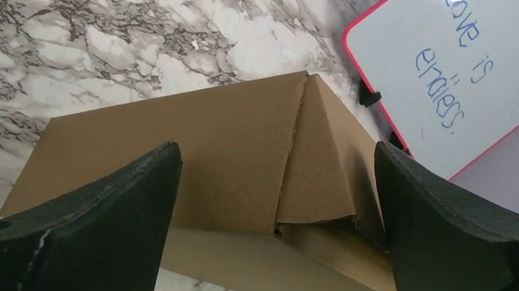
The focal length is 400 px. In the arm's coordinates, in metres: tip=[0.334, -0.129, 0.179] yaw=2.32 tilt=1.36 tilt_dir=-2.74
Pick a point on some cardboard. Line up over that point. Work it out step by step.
Cardboard: at (276, 234)
Where the gripper would land: (275, 150)
Gap right in the image: about -0.015 m
Gap up in the image: about -0.029 m
Image right, in the arm's axes = (cos(yaw), sin(yaw)) = (cos(2.32), sin(2.32)) = (-0.681, 0.732)
Image up, in the arm's axes = (-sin(yaw), cos(yaw)) = (-0.732, -0.681)
Move = gap right * image right + gap up * image up = -0.015 * (-0.681, 0.732) + (-0.029) * (-0.732, -0.681) = (0.031, 0.009) m
New position = tip + move = (0.334, -0.129) + (0.031, 0.009) = (0.365, -0.120) m
Length of the move = sqrt(0.031^2 + 0.009^2) = 0.032 m
Lined up to begin with (within 0.02 m)? 0.032 >= 0.02, so no
